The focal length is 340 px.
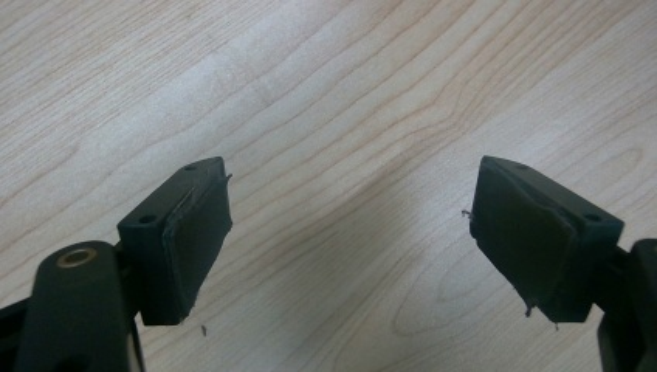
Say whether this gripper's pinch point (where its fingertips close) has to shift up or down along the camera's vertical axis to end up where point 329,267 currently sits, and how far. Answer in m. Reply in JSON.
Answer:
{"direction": "down", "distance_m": 0.030}

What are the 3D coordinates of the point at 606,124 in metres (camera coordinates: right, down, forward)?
(0.117, -0.026, 0.141)

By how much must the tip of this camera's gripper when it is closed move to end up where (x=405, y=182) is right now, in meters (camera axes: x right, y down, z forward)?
(0.021, -0.004, 0.023)

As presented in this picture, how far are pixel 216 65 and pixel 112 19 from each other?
0.045 metres

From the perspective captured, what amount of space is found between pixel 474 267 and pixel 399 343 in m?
0.042

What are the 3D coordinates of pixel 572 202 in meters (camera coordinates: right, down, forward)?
(0.054, 0.004, 0.073)

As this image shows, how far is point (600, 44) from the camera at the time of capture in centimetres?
14.3

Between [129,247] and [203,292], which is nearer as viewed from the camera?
[129,247]

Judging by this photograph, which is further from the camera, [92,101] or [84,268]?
[92,101]

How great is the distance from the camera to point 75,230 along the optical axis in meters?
0.128

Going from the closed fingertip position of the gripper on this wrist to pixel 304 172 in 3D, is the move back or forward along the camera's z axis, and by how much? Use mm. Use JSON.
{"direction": "forward", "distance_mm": 22}

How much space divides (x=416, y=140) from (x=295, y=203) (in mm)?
55

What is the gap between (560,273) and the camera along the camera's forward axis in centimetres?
7.1

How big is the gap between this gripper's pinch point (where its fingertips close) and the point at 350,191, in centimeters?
2.2

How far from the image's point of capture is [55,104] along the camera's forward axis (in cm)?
13.0

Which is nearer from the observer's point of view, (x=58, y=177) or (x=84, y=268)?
(x=84, y=268)

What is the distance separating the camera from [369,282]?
132mm

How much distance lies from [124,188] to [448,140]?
5.09 inches

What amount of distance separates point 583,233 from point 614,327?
0.019 m

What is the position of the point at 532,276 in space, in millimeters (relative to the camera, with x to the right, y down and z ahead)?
(48, 22, 80)

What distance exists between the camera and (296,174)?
13.3cm

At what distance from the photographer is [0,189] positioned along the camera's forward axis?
0.127 m

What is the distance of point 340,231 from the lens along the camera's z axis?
0.434 feet

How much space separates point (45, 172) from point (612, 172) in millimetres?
228

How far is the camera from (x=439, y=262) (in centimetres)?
13.3
